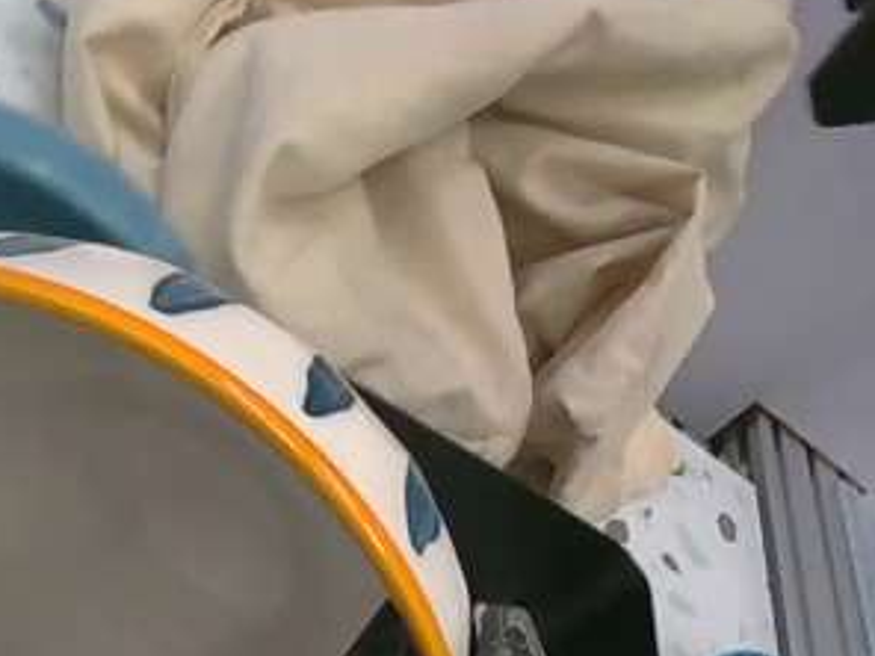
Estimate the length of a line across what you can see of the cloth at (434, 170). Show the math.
Actual size ≈ 22.2 cm
Opposite edges: (66, 62), (706, 251)
Size in pixels = √((706 − 66)² + (251 − 62)²) = 667 px
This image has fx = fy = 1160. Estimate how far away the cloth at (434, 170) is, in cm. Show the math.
Distance = focal length × actual size / size in pixels = 1160 × 22.2 / 667 = 38.6 cm
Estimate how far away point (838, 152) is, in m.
0.545
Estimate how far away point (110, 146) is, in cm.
37.4
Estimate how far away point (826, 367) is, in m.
0.637
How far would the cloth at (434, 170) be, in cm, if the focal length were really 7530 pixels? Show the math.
Distance = focal length × actual size / size in pixels = 7530 × 22.2 / 667 = 250.6 cm
